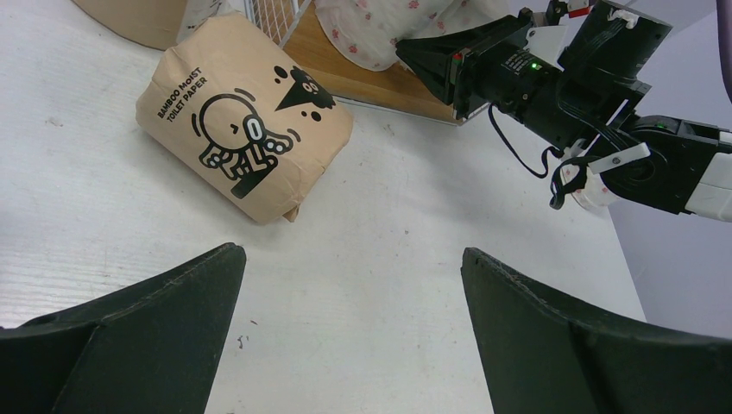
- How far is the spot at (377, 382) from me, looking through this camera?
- approx. 313 mm
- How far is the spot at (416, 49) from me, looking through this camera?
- approx. 387 mm
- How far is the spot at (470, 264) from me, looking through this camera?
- approx. 139 mm
